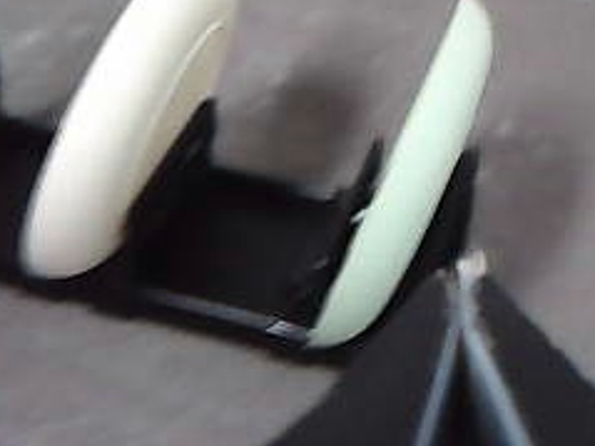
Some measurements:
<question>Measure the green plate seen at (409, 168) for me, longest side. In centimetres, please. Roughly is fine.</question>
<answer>17 cm or so.</answer>
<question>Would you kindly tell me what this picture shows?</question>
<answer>It is a blurry close-up of two plates standing in a black rack on a greyish surface, with a dark gripper at the lower right.</answer>
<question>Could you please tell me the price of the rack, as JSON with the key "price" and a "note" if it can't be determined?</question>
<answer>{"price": null, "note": "The price can't be told from the photo."}</answer>
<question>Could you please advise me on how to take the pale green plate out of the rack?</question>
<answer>Grip it gently by its exposed rim and draw it straight out along its slot, without knocking the rack.</answer>
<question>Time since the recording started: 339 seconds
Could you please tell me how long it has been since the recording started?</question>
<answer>339 seconds</answer>
